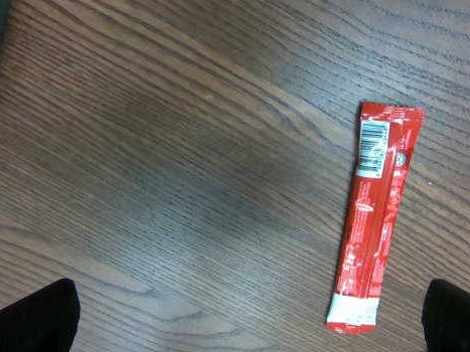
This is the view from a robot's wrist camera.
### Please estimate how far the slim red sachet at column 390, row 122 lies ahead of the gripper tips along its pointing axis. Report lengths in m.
0.113 metres

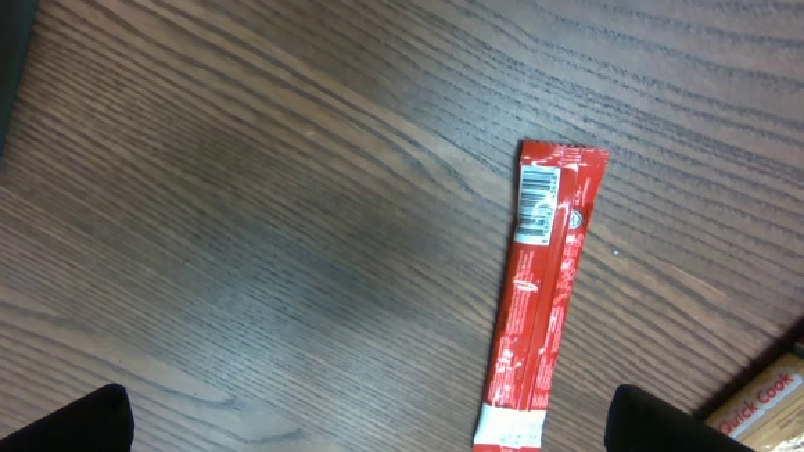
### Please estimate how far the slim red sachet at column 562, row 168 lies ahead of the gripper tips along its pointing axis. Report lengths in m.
0.113 metres

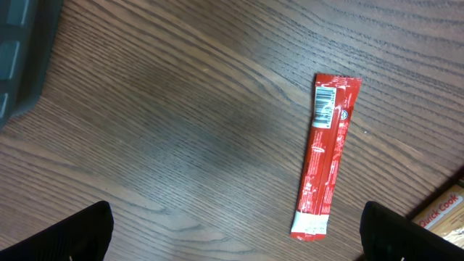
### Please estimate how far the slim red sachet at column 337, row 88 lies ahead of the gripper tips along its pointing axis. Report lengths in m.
0.113 metres

